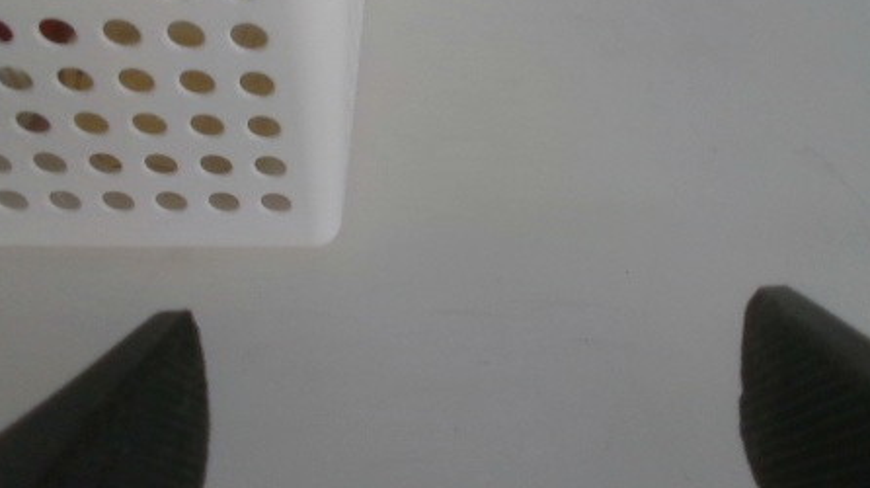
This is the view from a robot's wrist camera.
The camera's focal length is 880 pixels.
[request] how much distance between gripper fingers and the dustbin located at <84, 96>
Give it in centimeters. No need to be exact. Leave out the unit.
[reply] 15
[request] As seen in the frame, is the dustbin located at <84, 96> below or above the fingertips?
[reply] above
